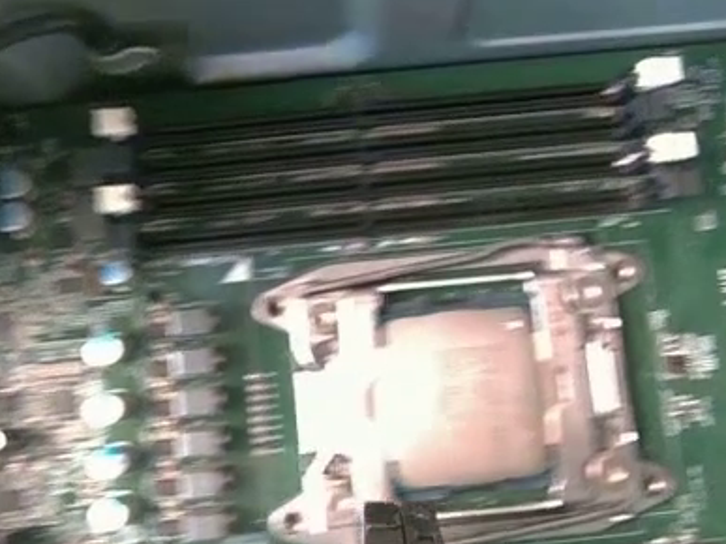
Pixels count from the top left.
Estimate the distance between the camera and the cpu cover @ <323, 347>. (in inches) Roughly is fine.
8
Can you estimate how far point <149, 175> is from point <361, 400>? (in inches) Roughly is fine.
3
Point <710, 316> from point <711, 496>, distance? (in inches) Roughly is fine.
2
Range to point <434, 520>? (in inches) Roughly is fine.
6
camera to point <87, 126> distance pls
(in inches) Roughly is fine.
8
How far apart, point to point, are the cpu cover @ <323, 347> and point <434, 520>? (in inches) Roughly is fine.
2
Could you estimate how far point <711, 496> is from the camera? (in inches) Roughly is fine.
8
